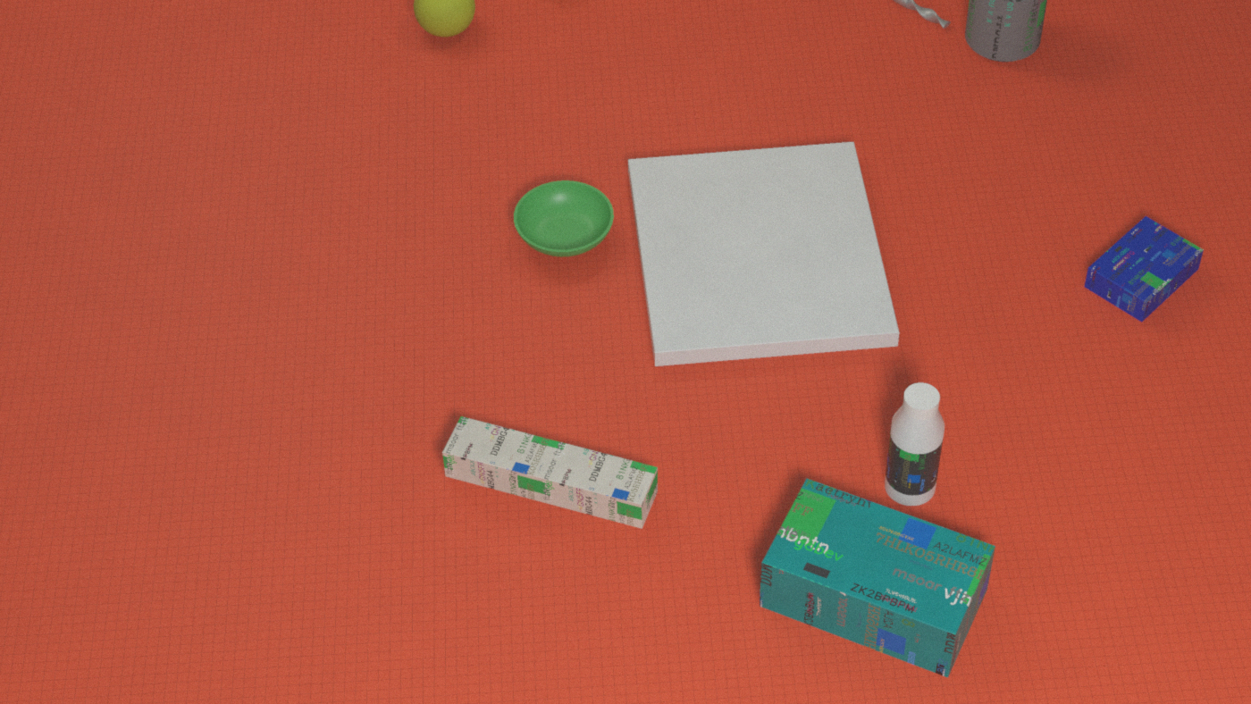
camera range to the box at (550,472) ... 191 cm
distance from camera to the bowl at (563,218) ... 216 cm
the surface at (65,181) depth estimate ... 221 cm
direct distance the box at (550,472)–the surface at (971,613) ... 38 cm
